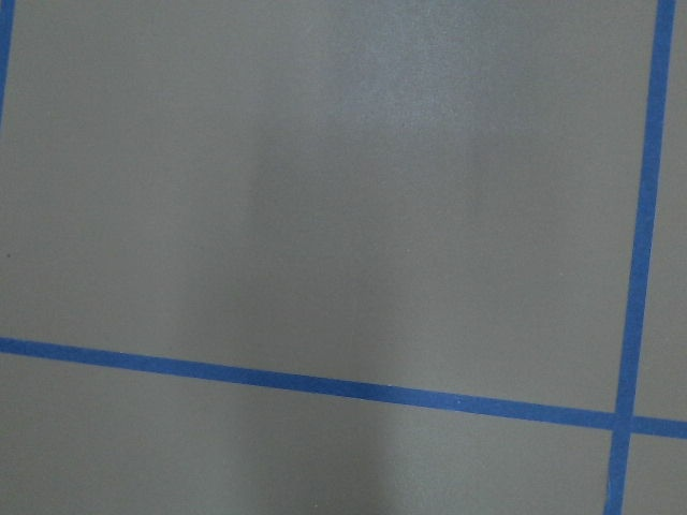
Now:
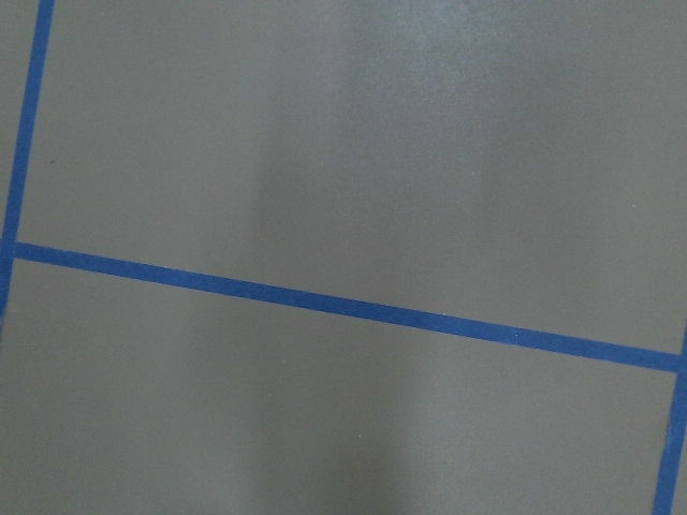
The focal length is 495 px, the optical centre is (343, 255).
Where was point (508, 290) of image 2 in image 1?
[449, 358]
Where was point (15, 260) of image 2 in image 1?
out of view
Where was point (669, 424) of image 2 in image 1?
[608, 480]
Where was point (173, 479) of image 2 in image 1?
out of view
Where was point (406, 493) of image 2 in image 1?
out of view
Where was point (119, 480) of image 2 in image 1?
out of view
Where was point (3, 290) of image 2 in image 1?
out of view
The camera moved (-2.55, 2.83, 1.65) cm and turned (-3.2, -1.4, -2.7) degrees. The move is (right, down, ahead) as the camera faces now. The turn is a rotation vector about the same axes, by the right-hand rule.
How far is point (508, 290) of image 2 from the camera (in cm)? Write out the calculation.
Match in image 1: (449, 358)
Lens distortion: small
Corrected for the turn = (449, 358) rotated by (3.2, 1.4, 2.7) degrees = (456, 335)
Parallax in x = 456 - 508 = -52 px
Pixels from centre = 456 - 343 = 113 px
Depth = (focal length · move right - pixels from centre · move ahead) / parallax = (495 · (-2.55) - 113 · 1.65) / (-52) = (-1262.25 - 186.45) / (-52) = -1448.7 / (-52) = 27.9 cm
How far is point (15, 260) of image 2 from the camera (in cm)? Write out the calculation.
Match in image 1: out of view, so can't triangulate
Depth by eye ≈ 30.8 cm
